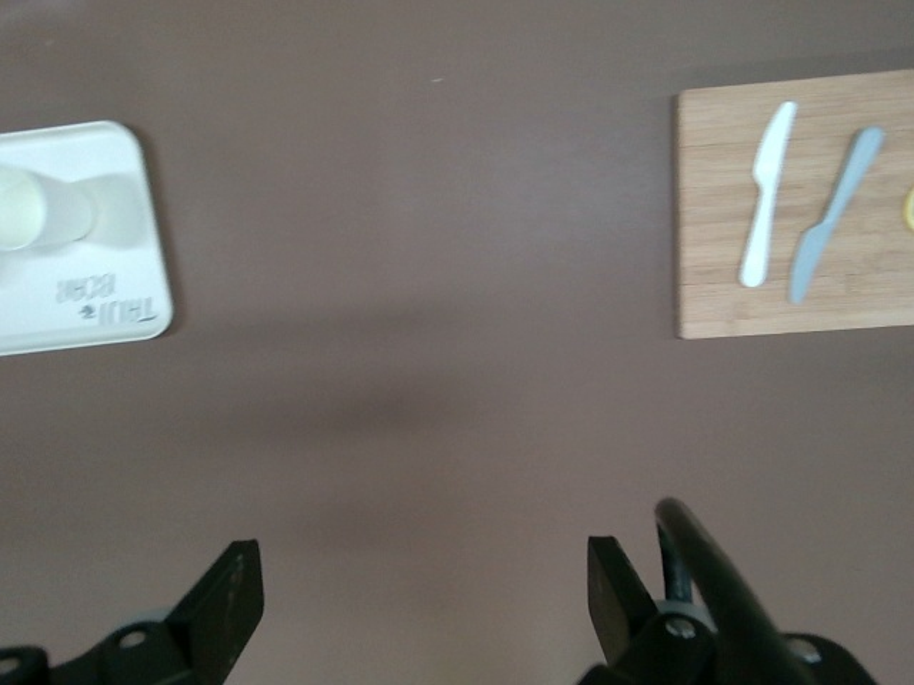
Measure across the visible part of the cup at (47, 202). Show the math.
True size ~ 6.2 cm
Edges: (47, 177), (47, 244)
Size in the image = 244 - 177 = 67 px
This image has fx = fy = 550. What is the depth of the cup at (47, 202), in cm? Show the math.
Depth = focal length * true size / size in the image = 550 * 6.2 / 67 = 50.9 cm
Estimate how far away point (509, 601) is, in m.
0.631
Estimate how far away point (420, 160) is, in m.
0.547
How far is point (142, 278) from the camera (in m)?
0.577
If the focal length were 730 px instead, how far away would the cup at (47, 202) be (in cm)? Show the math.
Depth = focal length * true size / size in the image = 730 * 6.2 / 67 = 67.6 cm
